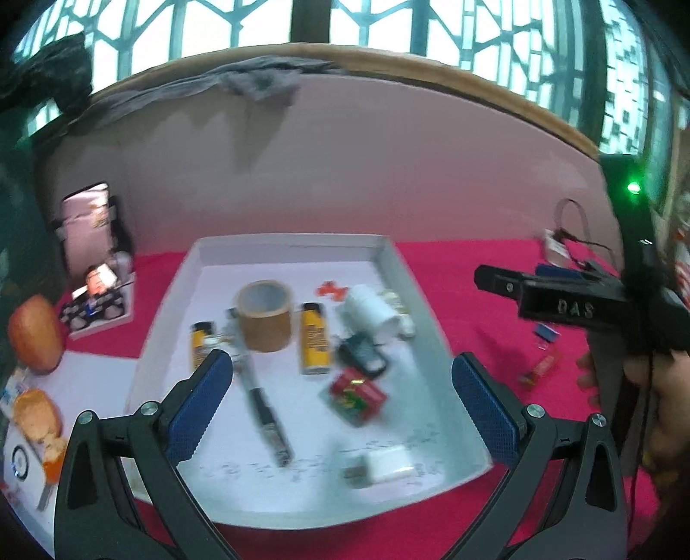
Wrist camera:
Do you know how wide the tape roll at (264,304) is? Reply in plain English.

The real width of the tape roll at (264,304) is roughly 1.7 inches.

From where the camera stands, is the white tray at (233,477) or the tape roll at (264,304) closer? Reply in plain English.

Comparing the white tray at (233,477) and the tape roll at (264,304), the smaller distance from the camera belongs to the white tray.

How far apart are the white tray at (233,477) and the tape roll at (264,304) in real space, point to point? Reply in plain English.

The white tray at (233,477) and the tape roll at (264,304) are 5.8 inches apart.

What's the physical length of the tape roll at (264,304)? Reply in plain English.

The estimate for the length of the tape roll at (264,304) is 2.6 inches.

